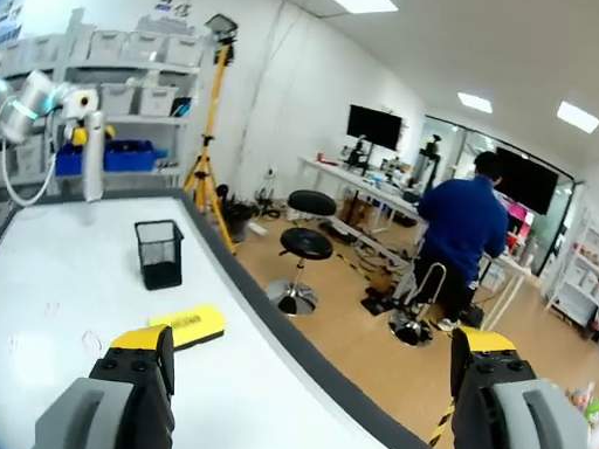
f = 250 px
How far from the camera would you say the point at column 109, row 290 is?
31.8 cm
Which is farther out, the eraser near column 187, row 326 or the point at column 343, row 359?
the point at column 343, row 359
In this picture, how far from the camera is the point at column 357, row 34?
263.6 cm
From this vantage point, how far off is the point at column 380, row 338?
142.7 cm
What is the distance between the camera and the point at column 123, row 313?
29.1 cm
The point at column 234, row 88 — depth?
228.9 cm
